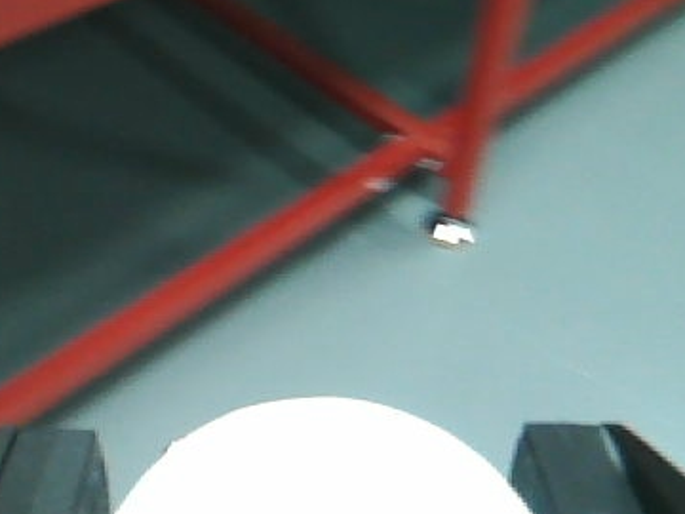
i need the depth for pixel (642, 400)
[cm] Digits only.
135.6

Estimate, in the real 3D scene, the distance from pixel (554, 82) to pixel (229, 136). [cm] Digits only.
64.7

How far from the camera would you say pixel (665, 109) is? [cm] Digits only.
179.4

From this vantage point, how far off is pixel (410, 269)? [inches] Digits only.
58.3

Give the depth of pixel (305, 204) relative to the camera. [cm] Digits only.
137.7

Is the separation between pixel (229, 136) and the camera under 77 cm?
No

